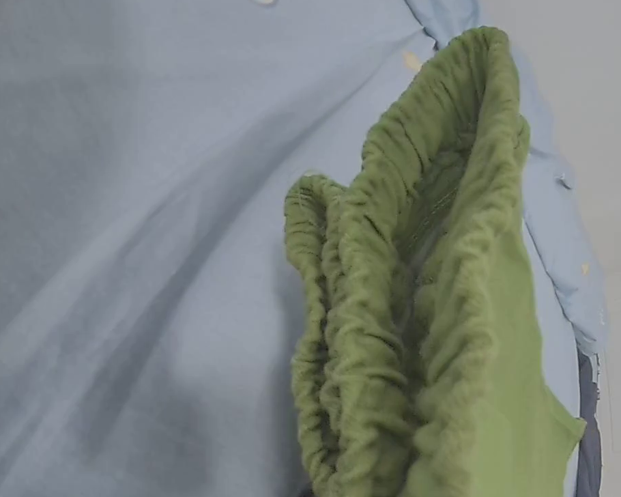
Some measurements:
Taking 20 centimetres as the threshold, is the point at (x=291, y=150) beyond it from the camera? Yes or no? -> no
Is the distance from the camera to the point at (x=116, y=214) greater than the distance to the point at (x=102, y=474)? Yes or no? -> yes
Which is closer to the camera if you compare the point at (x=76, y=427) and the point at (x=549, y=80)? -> the point at (x=76, y=427)
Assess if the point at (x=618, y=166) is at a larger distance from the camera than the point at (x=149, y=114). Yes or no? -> yes
